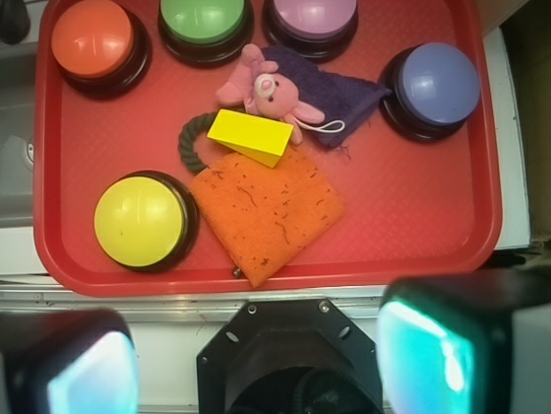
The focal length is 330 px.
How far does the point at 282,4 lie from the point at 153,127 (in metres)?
0.150

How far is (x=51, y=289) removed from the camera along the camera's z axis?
0.270 meters

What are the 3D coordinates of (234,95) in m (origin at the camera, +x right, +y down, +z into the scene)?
(-0.034, -0.092, 0.267)

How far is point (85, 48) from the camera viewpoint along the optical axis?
0.251m

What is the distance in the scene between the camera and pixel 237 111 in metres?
0.266

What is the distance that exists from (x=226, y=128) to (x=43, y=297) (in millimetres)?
221

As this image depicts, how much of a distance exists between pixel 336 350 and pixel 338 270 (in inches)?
2.52

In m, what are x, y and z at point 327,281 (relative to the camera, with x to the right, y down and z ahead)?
(0.043, 0.062, 0.272)

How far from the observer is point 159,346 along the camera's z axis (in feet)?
0.892

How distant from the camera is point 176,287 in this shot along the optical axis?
26.6cm

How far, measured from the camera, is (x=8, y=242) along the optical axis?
0.270 meters

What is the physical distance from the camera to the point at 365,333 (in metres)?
0.273

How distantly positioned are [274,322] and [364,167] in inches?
6.13

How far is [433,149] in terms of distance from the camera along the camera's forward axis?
0.298 metres

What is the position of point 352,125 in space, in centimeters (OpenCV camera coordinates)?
(6.5, -6.9, 27.8)

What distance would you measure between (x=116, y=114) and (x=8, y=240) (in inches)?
5.96

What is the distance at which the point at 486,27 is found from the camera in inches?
11.73

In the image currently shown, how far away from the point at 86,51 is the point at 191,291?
8.50 inches
